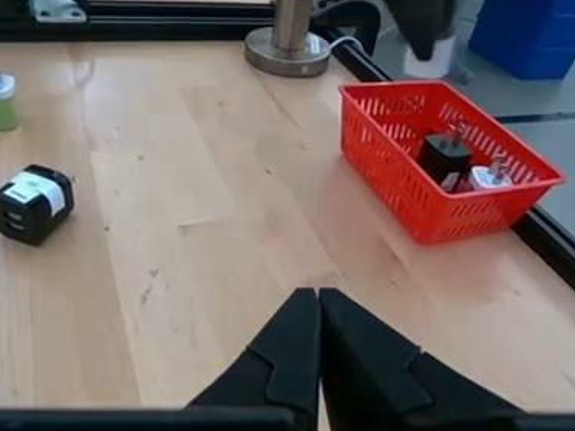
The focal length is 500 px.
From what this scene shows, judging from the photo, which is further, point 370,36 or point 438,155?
point 370,36

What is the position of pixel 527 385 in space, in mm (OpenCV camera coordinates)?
(137, 97, 288)

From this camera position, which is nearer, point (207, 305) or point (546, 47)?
point (207, 305)

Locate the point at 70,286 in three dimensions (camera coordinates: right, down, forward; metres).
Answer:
(-0.126, 0.041, 0.283)

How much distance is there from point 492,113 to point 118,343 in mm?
2623

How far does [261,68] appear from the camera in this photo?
21.31 inches

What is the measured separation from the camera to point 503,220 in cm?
37.8

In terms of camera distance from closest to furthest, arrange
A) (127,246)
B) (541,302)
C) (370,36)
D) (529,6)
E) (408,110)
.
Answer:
(127,246), (541,302), (408,110), (370,36), (529,6)

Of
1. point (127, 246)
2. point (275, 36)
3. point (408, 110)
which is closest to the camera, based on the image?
point (127, 246)

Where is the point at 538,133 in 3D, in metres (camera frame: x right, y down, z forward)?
(1.207, -0.394, 2.454)

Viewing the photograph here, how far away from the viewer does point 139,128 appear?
0.420 meters

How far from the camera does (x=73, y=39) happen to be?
0.524 metres

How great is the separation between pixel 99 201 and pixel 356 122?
0.669 feet

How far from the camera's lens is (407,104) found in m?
0.450

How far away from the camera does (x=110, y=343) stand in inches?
10.24

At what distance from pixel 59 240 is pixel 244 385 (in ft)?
0.926

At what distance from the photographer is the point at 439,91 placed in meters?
0.449

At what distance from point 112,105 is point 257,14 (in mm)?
262

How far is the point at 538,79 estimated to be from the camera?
9.872 ft

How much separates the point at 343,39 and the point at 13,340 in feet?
1.592

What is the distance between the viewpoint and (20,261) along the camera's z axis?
290 millimetres

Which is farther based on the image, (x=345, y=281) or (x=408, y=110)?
(x=408, y=110)

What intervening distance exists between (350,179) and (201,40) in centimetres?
28.2
